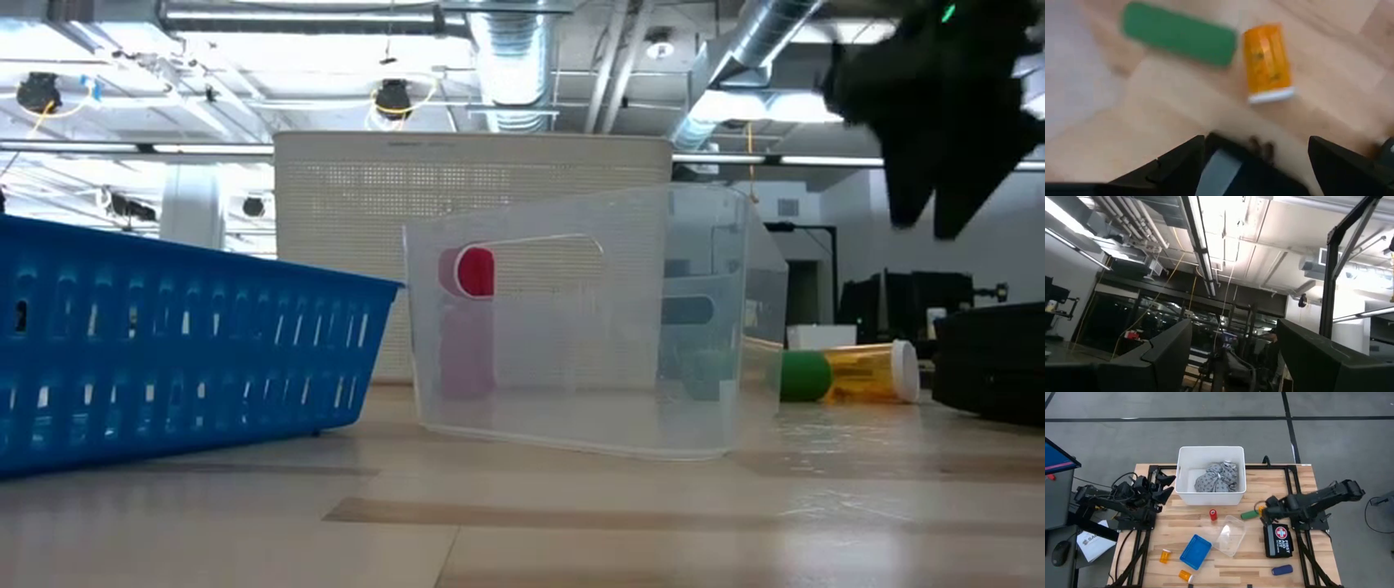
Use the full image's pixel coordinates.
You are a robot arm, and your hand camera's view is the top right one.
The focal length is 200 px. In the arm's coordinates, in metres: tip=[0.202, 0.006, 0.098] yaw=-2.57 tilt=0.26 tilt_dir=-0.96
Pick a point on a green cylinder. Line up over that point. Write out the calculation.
Green cylinder: pixel (1179, 33)
Going straight down, the gripper lands at: (1249, 116)
Gap right in the picture ≈ -0.066 m
Gap up in the picture ≈ 0.080 m
Picture right, in the arm's axes = (cos(yaw), sin(yaw)) = (cos(-2.57), sin(-2.57)) = (-0.841, -0.541)
Picture up, in the arm's axes = (-sin(yaw), cos(yaw)) = (0.541, -0.841)
Move = gap right · picture right + gap up · picture up = -0.066 · (-0.841, -0.541) + 0.080 · (0.541, -0.841) = (0.099, -0.032) m
Target = tip + move = (0.202, 0.006) + (0.099, -0.032) = (0.301, -0.026) m
Distance to move = √(0.099² + (-0.032)²) = 0.104 m
Already lined up (within 0.02 m)? 0.104 ≥ 0.02, so no
